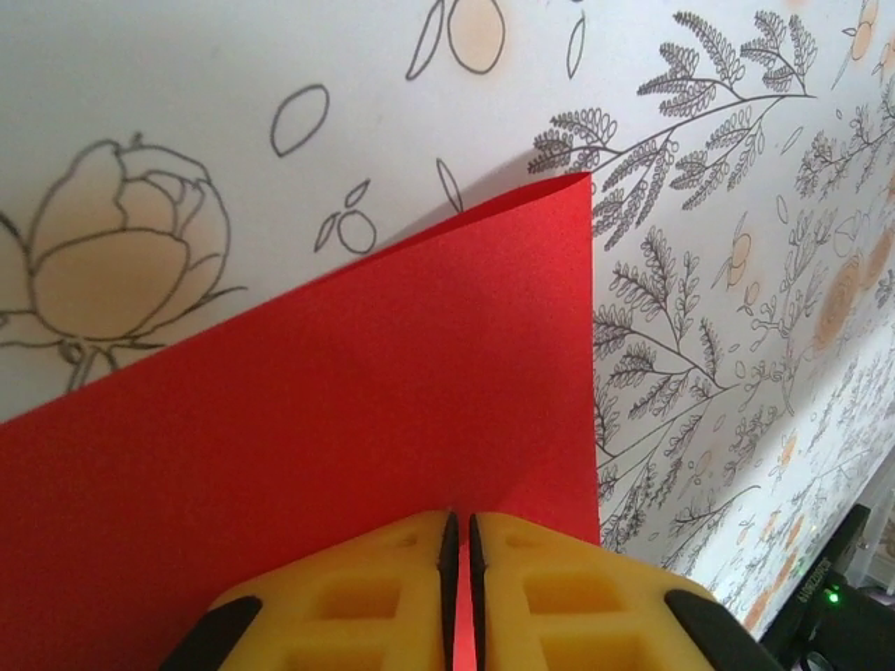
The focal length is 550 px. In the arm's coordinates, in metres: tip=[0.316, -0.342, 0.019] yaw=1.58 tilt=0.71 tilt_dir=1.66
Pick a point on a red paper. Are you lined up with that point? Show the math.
Red paper: at (417, 380)
Going straight down, the gripper lands at: (453, 528)
Gap right in the image ~ -0.009 m
Gap up in the image ~ 0.034 m
Image right, in the arm's axes = (cos(yaw), sin(yaw)) = (cos(1.58), sin(1.58)) = (-0.009, 1.000)
Image up, in the arm's axes = (-sin(yaw), cos(yaw)) = (-1.000, -0.009)
Move = gap right * image right + gap up * image up = -0.009 * (-0.009, 1.000) + 0.034 * (-1.000, -0.009) = (-0.034, -0.009) m
Goal = tip + move = (0.316, -0.342) + (-0.034, -0.009) = (0.282, -0.351) m
Distance to move = sqrt((-0.034)**2 + (-0.009)**2) = 0.035 m
Lined up (within 0.02 m)? 0.035 >= 0.02, so no
